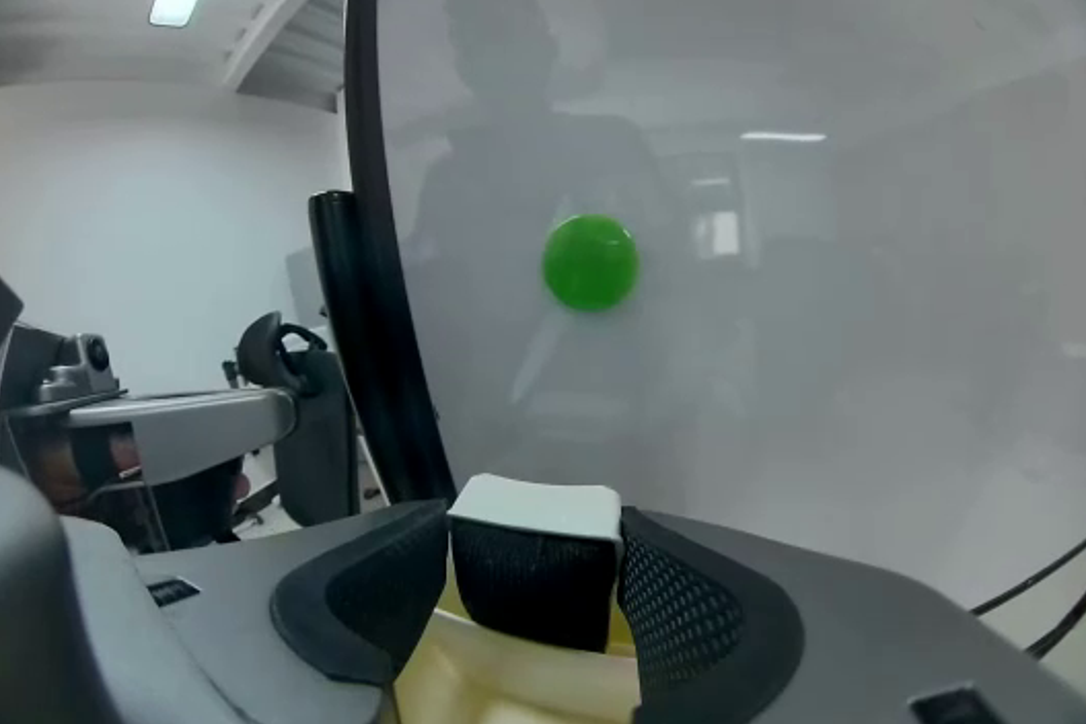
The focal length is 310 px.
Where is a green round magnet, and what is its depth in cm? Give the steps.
Location: (589, 262)
Endpoints: (591, 214), (591, 311)
Size in pixels = 311 - 214 = 97 px
Real size: about 3.2 cm
Depth = focal length * real size / size in pixels = 310 * 3.2 / 97 = 10.2 cm
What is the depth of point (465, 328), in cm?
12.0
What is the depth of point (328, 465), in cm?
53.8
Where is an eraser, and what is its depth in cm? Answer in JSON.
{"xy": [535, 548], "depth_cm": 8.0}
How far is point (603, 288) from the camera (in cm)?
10.1
